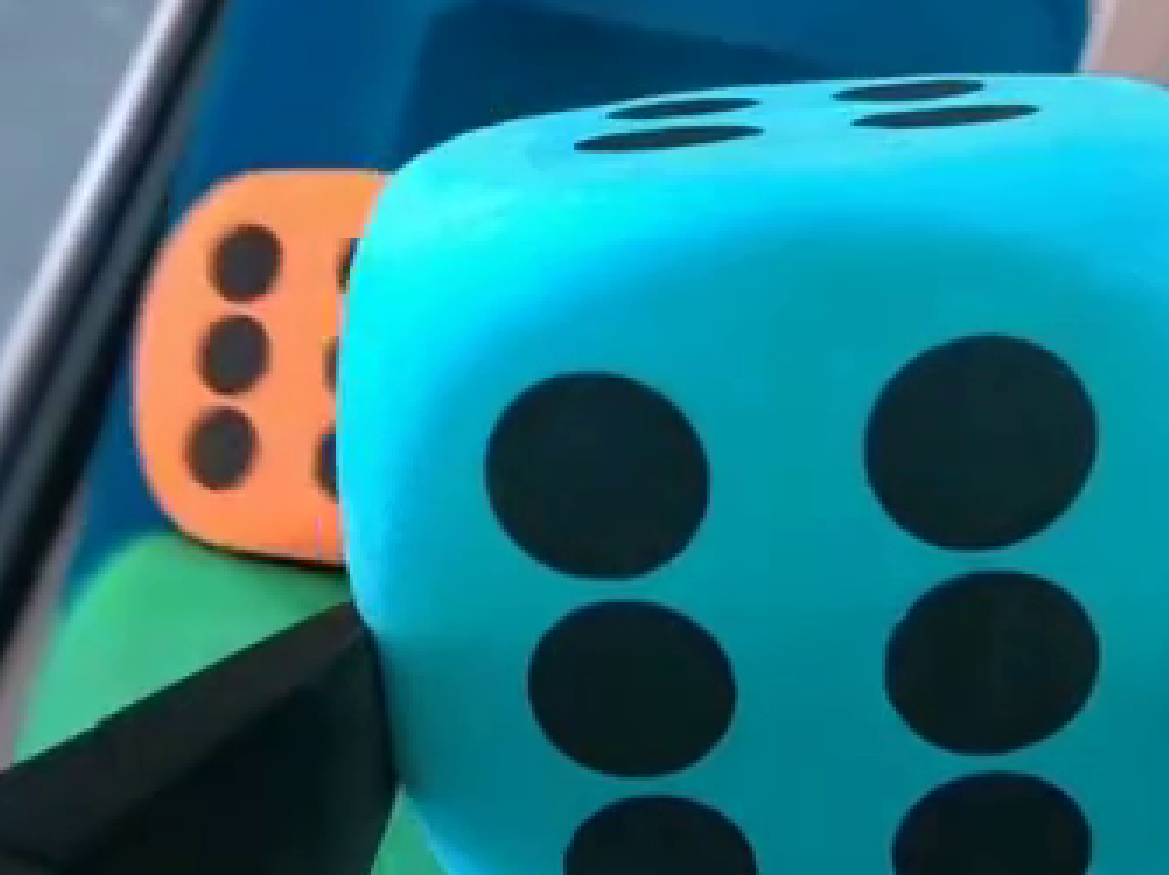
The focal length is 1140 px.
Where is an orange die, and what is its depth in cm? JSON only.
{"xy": [236, 407], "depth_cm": 22.6}
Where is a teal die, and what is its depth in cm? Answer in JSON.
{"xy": [827, 383], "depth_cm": 8.3}
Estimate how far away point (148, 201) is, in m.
0.313
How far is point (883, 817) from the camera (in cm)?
9.5
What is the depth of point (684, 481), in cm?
8.6
